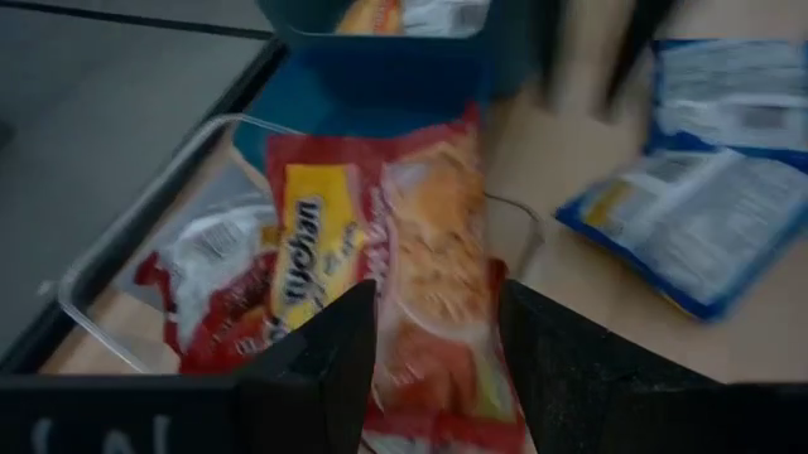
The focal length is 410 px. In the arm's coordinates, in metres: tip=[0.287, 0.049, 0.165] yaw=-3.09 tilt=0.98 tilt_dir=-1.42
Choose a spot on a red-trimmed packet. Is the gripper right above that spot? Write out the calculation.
Red-trimmed packet: pixel (351, 202)
Where the gripper would land: (469, 427)
Error right in the picture ≈ -0.047 m
Error up in the picture ≈ 0.083 m
Picture right, in the arm's axes = (cos(yaw), sin(yaw)) = (cos(-3.09), sin(-3.09)) = (-0.999, -0.052)
Picture up, in the arm's axes = (-sin(yaw), cos(yaw)) = (0.052, -0.999)
Move = error right · picture right + error up · picture up = -0.047 · (-0.999, -0.052) + 0.083 · (0.052, -0.999) = (0.051, -0.080) m
New position = tip + move = (0.287, 0.049) + (0.051, -0.080) = (0.338, -0.031) m
Distance to move = √(0.051² + (-0.080)²) = 0.095 m
Lined up (within 0.02 m)? 0.095 ≥ 0.02, so no
